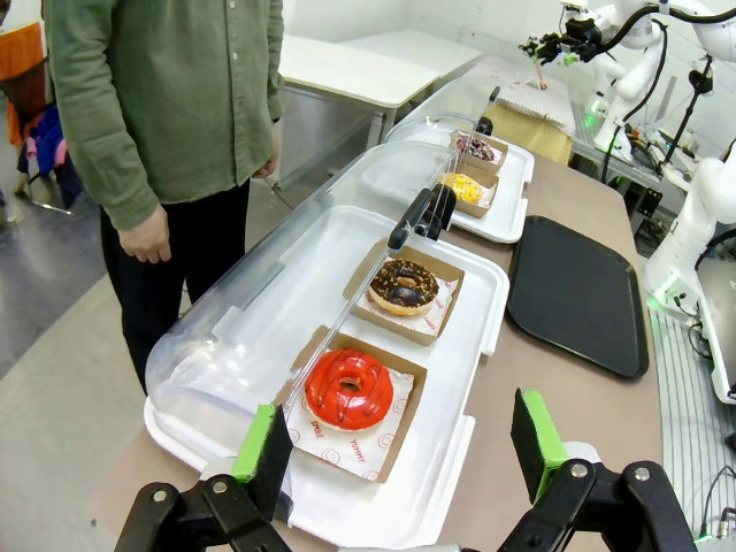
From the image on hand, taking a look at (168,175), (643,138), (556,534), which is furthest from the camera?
(643,138)

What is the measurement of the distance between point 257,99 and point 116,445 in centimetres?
107.8

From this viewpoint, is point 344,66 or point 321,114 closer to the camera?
point 344,66

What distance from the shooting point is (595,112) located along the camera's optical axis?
1.964m

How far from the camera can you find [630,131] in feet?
5.896

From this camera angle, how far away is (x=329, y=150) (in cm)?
258.8

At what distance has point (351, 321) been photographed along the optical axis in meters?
0.516

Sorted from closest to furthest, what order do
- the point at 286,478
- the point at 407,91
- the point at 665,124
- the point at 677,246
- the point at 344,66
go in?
the point at 286,478
the point at 677,246
the point at 407,91
the point at 344,66
the point at 665,124

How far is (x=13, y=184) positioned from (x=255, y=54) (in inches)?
85.46

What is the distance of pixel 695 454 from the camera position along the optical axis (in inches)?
23.63

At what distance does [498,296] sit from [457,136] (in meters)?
0.251

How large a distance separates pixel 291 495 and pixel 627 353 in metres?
0.536

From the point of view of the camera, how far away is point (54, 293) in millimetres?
1389

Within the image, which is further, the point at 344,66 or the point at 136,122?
the point at 344,66

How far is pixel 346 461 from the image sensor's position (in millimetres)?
388

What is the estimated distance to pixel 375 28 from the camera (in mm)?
2279

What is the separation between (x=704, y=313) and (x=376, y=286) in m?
0.933

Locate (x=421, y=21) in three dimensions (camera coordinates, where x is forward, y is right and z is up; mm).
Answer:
(2580, 385, 1877)

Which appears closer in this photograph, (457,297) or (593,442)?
(593,442)

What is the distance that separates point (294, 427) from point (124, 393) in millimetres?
1093

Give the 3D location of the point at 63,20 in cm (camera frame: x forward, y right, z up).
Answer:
(35.1, -39.0, 33.6)

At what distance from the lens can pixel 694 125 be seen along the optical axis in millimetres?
2193

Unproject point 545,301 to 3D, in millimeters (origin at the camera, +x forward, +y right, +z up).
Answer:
(618, 280, -31)
